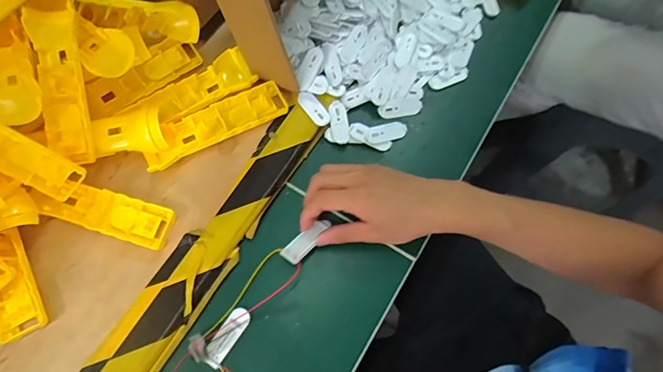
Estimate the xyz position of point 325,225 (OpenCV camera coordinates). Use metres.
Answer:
(-0.006, 0.041, 0.422)

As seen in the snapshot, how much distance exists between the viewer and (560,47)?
604 mm

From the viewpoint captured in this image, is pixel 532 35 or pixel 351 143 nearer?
pixel 351 143

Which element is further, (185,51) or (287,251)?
(185,51)

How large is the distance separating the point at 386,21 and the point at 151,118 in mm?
285

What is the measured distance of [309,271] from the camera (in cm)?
42.3

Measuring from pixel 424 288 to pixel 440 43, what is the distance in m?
0.352

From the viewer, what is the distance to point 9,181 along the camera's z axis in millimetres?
385

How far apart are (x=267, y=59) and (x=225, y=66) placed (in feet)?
0.264

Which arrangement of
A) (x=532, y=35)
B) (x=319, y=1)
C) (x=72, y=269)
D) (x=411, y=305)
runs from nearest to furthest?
(x=72, y=269)
(x=319, y=1)
(x=532, y=35)
(x=411, y=305)

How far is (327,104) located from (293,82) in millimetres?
48

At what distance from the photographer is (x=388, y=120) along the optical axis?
468 millimetres

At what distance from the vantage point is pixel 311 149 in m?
0.458

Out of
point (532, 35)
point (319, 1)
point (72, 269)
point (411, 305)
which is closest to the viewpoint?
point (72, 269)

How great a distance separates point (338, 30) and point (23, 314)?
0.428m

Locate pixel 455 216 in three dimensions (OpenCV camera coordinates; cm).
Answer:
(11.7, 2.8, 38.7)

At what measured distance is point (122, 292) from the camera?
39.4cm

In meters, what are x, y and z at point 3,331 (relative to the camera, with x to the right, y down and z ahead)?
(-0.303, 0.134, 0.370)

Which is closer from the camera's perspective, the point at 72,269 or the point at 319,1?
the point at 72,269

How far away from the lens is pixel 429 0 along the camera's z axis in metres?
0.514

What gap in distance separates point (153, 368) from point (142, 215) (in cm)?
14.6

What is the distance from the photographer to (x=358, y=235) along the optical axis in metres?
0.403

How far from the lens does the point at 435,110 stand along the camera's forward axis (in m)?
0.472
